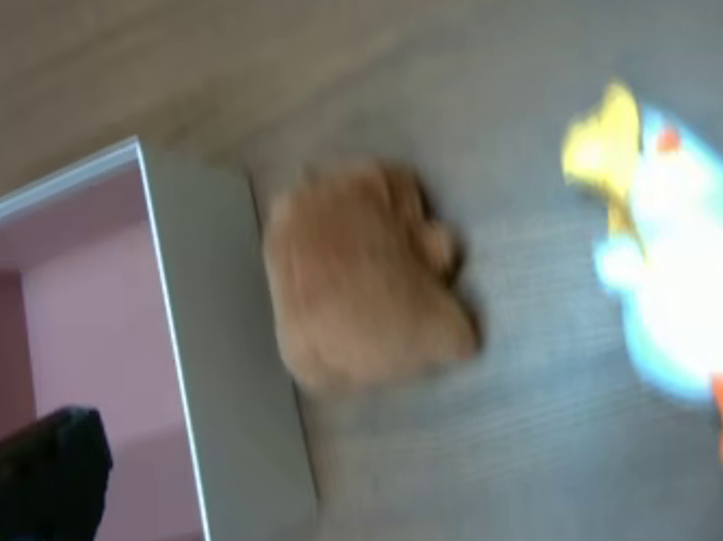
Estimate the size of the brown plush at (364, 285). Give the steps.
True size ≈ 10.1 cm
Edges: (337, 166), (387, 381)
Size in the image = sqrt((387 - 337)^2 + (381 - 166)^2) = 221 px
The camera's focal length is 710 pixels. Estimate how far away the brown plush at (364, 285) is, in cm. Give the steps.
Distance from the camera = focal length * true size / size in the image = 710 * 10.1 / 221 = 32.4 cm
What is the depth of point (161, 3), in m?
0.473
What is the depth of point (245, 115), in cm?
43.1
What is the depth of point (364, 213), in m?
0.318
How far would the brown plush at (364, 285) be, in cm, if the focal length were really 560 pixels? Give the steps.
Distance from the camera = focal length * true size / size in the image = 560 * 10.1 / 221 = 25.6 cm
